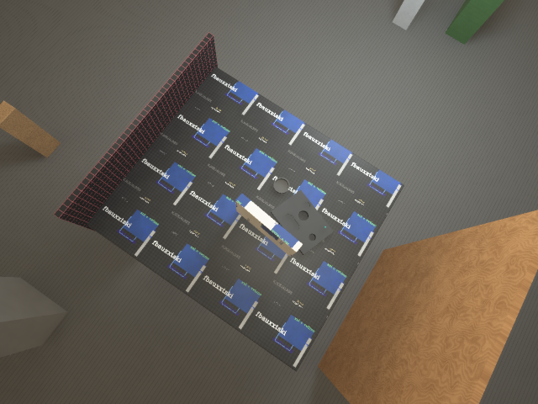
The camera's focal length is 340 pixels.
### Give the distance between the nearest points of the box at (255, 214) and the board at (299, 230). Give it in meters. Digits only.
0.009

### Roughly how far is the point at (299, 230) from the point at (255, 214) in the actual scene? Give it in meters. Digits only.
0.206

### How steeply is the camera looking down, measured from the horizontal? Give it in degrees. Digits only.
76

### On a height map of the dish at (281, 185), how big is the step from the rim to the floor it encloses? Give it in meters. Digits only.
0.008

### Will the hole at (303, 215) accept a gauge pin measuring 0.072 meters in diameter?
No.

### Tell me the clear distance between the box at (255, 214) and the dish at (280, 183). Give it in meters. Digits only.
0.110

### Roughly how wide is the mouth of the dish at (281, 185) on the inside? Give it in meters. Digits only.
0.048

